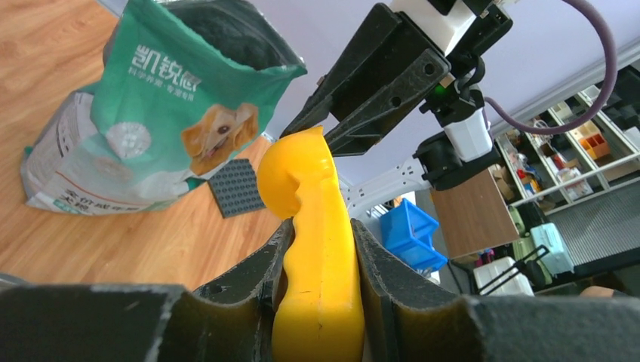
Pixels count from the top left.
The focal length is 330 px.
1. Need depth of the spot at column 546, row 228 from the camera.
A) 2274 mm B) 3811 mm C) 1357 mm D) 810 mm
B
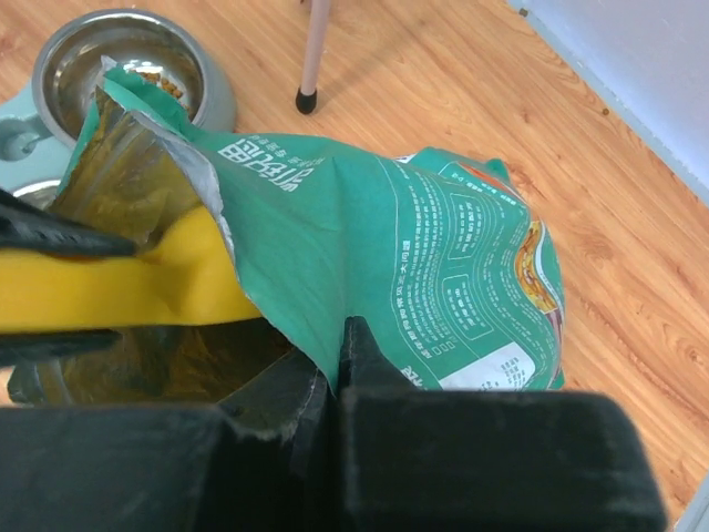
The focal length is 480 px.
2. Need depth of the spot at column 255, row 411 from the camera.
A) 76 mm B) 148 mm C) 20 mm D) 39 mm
A
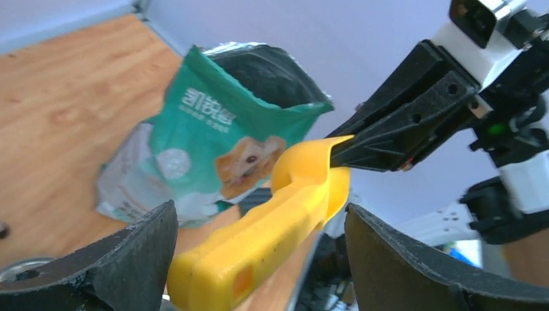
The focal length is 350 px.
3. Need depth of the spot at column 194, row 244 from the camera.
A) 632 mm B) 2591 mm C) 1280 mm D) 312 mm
A
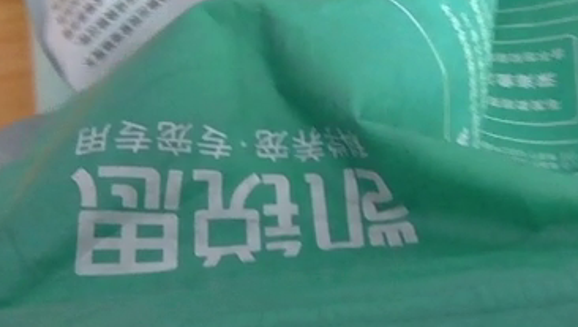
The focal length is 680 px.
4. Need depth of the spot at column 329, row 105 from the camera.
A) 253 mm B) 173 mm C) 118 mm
C
